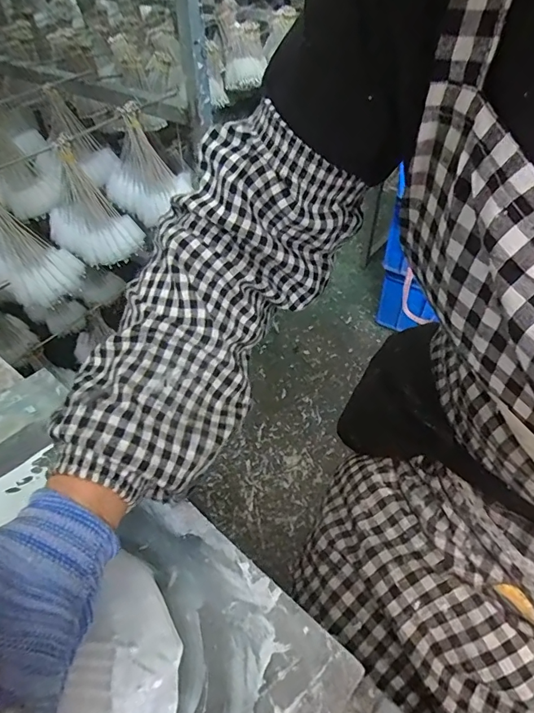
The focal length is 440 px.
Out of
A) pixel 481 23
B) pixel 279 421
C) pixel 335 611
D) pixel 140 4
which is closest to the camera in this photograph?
pixel 481 23

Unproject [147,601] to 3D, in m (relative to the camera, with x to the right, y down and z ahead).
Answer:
(-0.073, 0.151, 0.273)

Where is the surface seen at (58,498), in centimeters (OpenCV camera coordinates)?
(-10.6, 7.2, 22.5)

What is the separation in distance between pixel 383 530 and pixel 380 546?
18mm

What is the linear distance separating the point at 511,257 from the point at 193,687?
270mm

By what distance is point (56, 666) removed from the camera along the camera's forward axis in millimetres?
171

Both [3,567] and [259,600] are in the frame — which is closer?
[3,567]

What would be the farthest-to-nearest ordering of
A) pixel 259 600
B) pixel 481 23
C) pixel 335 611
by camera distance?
pixel 335 611, pixel 259 600, pixel 481 23

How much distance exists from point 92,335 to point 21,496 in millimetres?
824

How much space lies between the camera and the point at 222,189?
0.288 metres

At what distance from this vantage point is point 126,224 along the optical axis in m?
0.785

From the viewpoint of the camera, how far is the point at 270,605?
272mm

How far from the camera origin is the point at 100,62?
3.396ft

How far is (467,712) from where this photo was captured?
0.302 m

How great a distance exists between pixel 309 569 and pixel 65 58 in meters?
1.104

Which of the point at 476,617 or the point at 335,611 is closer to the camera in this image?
the point at 476,617

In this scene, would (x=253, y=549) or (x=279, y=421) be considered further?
(x=279, y=421)

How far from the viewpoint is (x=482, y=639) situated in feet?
1.005

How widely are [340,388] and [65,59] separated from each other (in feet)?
3.345

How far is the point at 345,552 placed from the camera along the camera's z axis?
14.64 inches

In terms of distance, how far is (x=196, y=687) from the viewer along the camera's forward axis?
0.245 m

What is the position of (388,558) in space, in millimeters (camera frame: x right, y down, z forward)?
(96, 159, 348)

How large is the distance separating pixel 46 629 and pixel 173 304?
0.183m
